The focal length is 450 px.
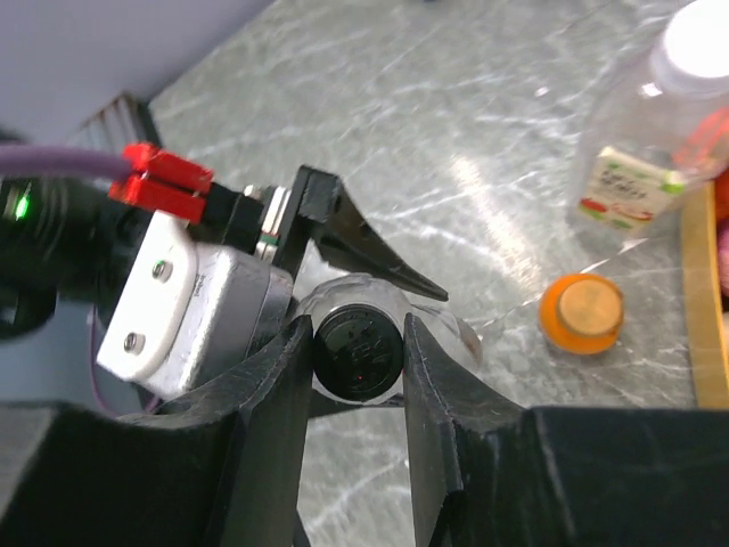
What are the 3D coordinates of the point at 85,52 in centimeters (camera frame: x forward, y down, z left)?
(57.9, -28.5, 37.5)

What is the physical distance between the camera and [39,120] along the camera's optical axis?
0.634 meters

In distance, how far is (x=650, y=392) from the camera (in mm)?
381

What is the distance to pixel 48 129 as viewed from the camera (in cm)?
65.0

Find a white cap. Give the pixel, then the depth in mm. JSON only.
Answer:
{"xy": [701, 39], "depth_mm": 199}

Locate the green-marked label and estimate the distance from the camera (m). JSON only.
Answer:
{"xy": [621, 184], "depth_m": 0.295}

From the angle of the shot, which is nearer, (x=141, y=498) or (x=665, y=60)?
(x=141, y=498)

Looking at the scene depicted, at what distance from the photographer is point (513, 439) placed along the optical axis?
0.040 m

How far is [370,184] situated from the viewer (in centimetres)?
50.4

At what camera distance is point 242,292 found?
113mm

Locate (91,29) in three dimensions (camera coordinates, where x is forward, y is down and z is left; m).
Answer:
(0.557, -0.304, 0.353)

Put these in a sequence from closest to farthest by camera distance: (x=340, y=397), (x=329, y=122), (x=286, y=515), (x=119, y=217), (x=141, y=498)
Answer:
(x=141, y=498) → (x=286, y=515) → (x=340, y=397) → (x=119, y=217) → (x=329, y=122)

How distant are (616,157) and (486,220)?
0.186 metres

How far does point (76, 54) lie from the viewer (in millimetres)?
575

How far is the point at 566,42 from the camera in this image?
0.455m

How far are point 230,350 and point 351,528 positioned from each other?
41.2 cm

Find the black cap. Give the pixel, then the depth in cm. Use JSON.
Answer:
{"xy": [355, 352], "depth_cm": 13.8}

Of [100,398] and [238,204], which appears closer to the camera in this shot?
[238,204]

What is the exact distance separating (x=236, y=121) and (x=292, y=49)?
0.117 metres
